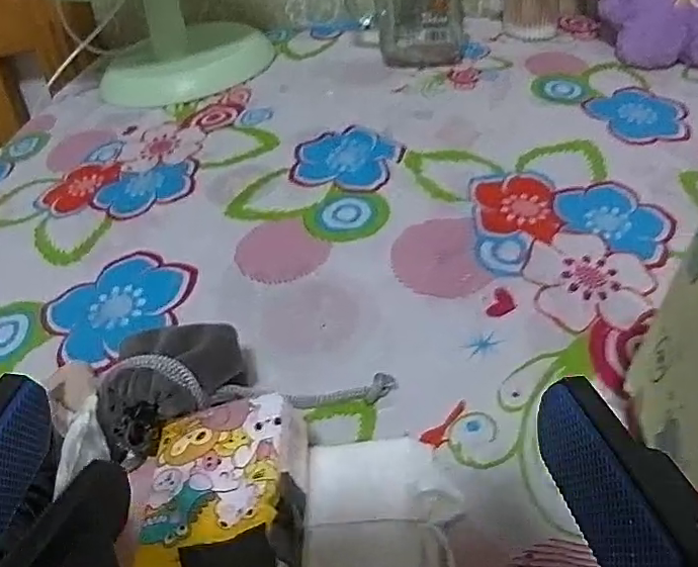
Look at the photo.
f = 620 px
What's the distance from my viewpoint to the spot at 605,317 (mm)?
The depth is 274 millimeters.
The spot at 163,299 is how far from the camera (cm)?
The depth is 32 centimeters.
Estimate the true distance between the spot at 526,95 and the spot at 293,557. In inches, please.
roughly 15 inches
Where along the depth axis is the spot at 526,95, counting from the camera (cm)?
About 45 centimeters.
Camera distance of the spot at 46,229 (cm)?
Around 38 centimeters.
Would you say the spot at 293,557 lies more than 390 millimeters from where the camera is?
no
